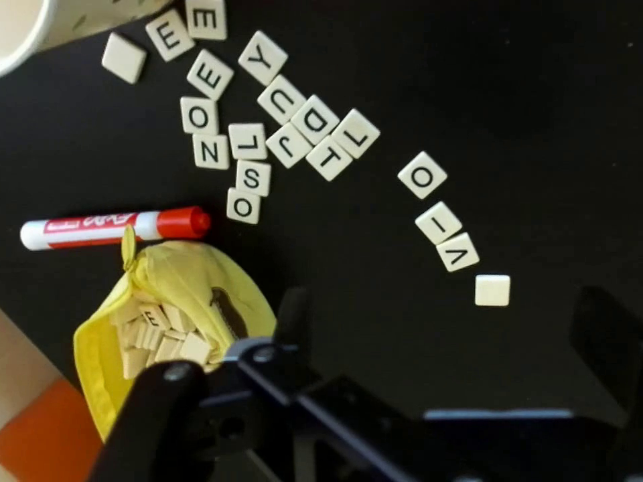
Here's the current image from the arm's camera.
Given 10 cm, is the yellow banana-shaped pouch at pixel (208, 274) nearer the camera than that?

no

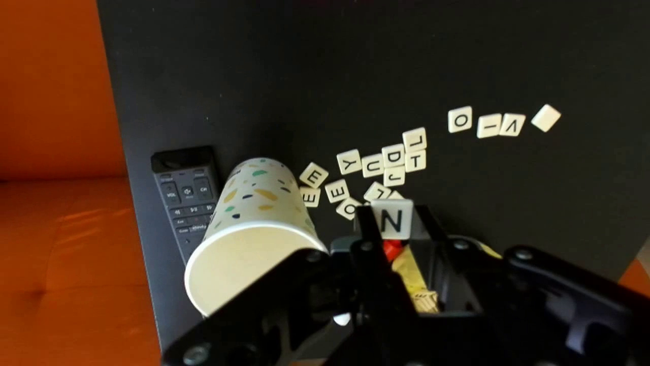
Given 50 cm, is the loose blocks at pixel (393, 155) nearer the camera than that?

yes

